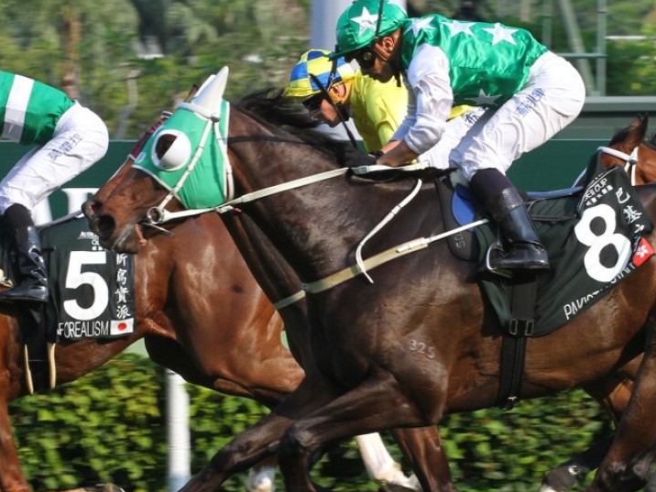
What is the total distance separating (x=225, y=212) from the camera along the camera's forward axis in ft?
32.4

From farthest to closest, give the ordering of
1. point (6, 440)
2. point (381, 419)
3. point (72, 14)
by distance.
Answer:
point (72, 14) > point (6, 440) > point (381, 419)

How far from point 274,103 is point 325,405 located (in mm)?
1019

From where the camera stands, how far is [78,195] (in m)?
16.7

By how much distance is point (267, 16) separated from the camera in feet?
119

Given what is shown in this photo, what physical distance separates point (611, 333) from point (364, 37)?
122cm

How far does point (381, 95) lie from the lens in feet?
41.8

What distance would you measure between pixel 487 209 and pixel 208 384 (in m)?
3.20

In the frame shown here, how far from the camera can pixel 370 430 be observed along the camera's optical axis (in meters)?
9.44

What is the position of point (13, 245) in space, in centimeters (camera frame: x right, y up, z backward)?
(-122, 0, -1222)

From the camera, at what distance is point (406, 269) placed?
9.65 metres

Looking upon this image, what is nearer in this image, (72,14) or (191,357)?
(191,357)

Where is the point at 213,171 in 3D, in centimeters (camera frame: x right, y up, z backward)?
(-35, 23, -958)

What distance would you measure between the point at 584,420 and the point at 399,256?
3.82 m

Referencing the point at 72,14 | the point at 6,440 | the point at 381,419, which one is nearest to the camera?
the point at 381,419

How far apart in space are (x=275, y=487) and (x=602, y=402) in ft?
5.05

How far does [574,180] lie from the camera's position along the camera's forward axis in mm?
17088

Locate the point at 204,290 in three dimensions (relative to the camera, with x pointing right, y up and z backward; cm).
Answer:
(-49, -18, -1267)

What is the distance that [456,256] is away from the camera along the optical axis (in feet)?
32.0

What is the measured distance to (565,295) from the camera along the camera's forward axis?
32.2ft

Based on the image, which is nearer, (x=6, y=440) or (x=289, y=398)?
(x=289, y=398)

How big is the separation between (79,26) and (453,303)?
80.8ft

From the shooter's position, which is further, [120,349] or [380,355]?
[120,349]
